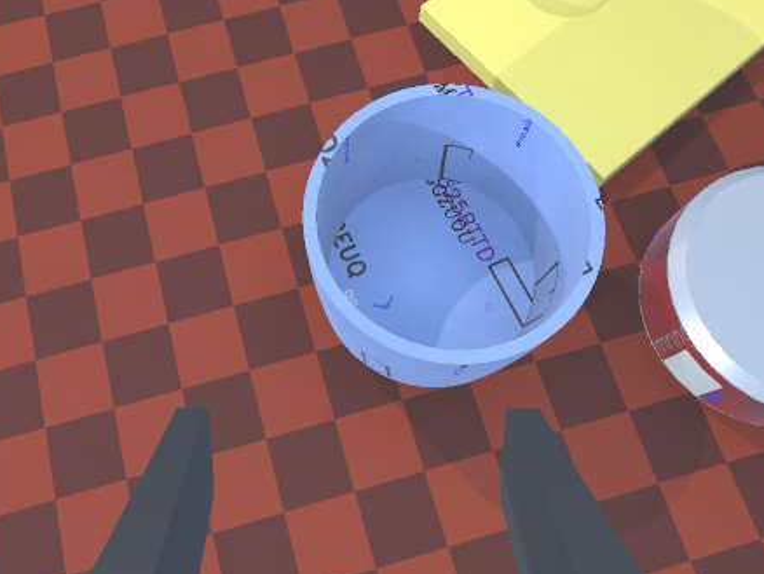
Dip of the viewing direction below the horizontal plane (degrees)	74
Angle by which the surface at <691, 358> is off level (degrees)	90
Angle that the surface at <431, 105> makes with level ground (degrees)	89
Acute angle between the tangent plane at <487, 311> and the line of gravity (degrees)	90
